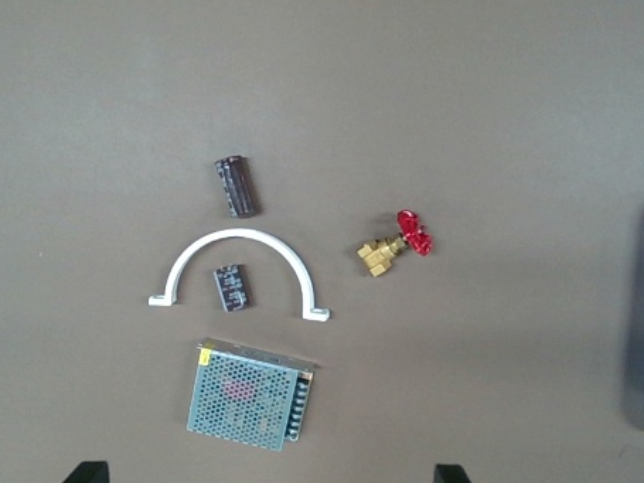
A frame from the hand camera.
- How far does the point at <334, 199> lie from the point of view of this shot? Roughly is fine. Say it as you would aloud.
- sixty centimetres
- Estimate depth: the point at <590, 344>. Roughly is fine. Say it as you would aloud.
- sixty-one centimetres
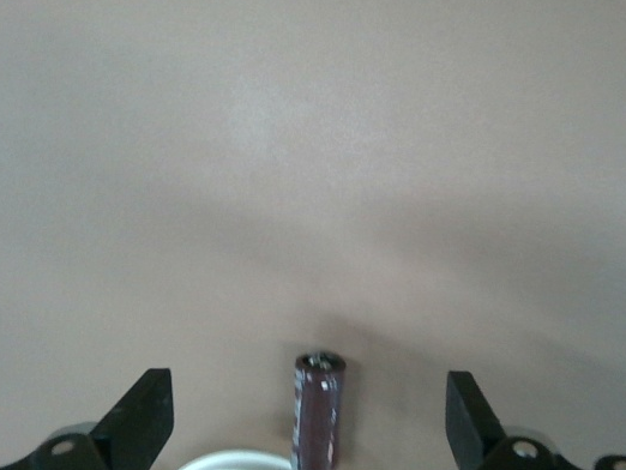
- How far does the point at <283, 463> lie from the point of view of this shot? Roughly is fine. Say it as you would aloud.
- twenty-nine centimetres
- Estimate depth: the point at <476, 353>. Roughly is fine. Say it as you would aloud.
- twenty-six centimetres
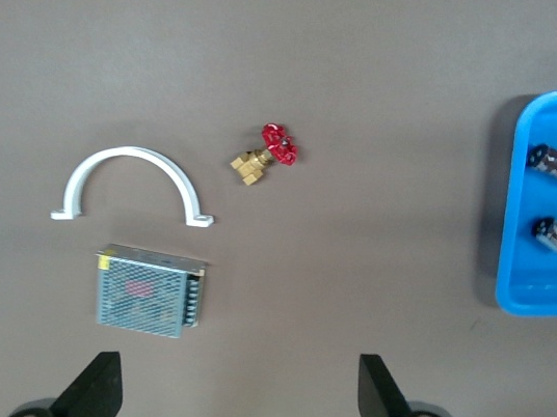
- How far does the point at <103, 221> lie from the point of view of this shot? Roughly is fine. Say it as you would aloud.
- fifty-two centimetres
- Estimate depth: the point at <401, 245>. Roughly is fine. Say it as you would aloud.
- fifty-one centimetres
